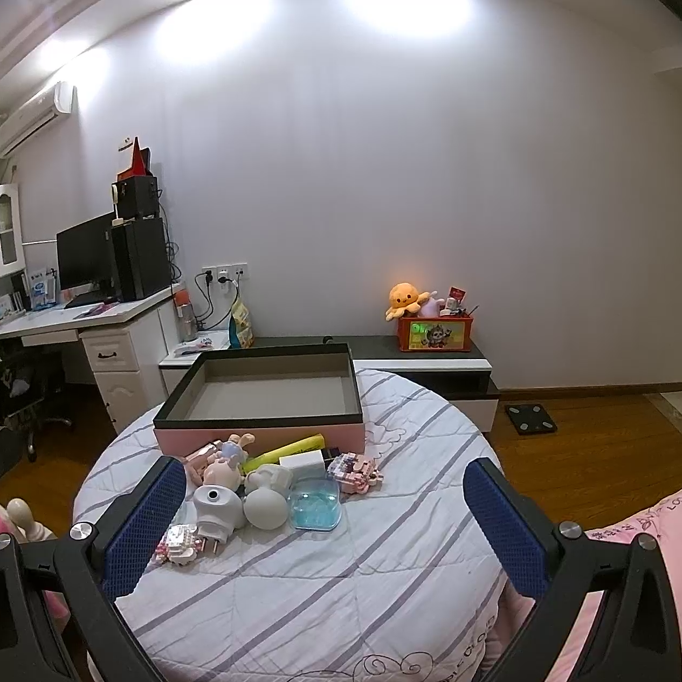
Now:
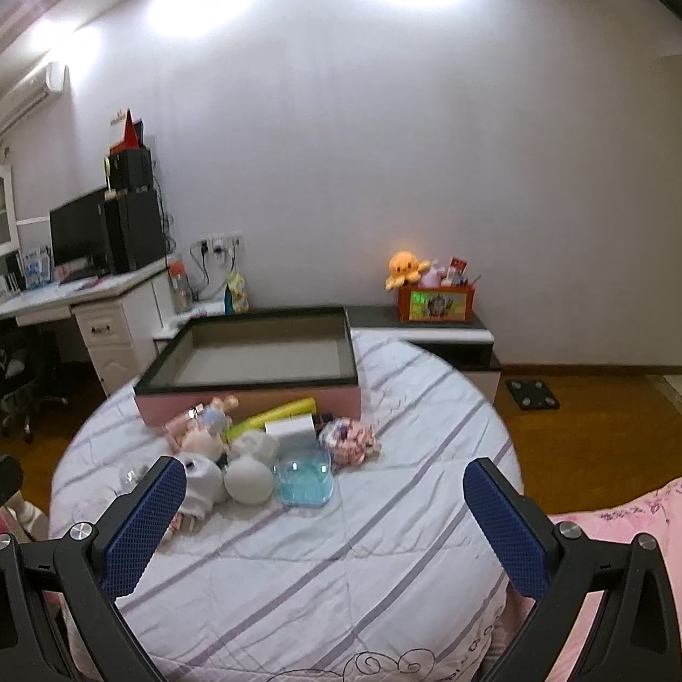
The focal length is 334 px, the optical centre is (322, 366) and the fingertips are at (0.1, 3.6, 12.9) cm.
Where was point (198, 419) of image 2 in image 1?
[217, 453]
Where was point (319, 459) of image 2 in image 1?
[328, 489]
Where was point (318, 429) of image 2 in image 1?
[327, 462]
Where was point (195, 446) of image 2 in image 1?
[216, 477]
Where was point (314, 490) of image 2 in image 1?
[324, 516]
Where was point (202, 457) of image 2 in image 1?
[223, 487]
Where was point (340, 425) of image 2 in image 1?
[347, 459]
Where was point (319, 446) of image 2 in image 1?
[328, 477]
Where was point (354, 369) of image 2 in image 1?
[358, 404]
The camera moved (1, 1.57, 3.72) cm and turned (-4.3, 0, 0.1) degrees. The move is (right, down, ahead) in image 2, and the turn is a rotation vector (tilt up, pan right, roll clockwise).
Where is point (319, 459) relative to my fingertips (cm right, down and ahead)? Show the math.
Same point in image 1: (328, 489)
Lens distortion: small
Without the rotation = (328, 489) rotated by (4.3, 0, -0.1) degrees = (328, 461)
Disparity in x = 328 - 319 = 9 px, too small to triangulate
Estimated depth ≈ 31.5 cm
Right of the camera ≈ -0.3 cm
Down from the camera ≈ 9.0 cm
From the fingertips = (right, down, depth) - fingertips = (-0.3, 9.0, 31.5) - (0.1, 3.6, 12.9) = (-0.4, 5.4, 18.6) cm
Between the fingers? no
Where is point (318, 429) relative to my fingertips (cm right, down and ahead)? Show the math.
Same point in image 1: (327, 462)
Lens distortion: small
Without the rotation = (327, 462) rotated by (4.3, 0, -0.1) degrees = (327, 435)
Disparity in x = 327 - 318 = 9 px, too small to triangulate
Estimated depth ≈ 36.1 cm
Right of the camera = (x - centre x) * depth / focal length = (318 - 322) * 36.1 / 334 = -0.4 cm
Down from the camera = (y - centre y) * depth / focal length = (429 - 366) * 36.1 / 334 = 6.8 cm
From the fingertips = (right, down, depth) - fingertips = (-0.4, 6.8, 36.1) - (0.1, 3.6, 12.9) = (-0.5, 3.2, 23.2) cm
Between the fingers? no
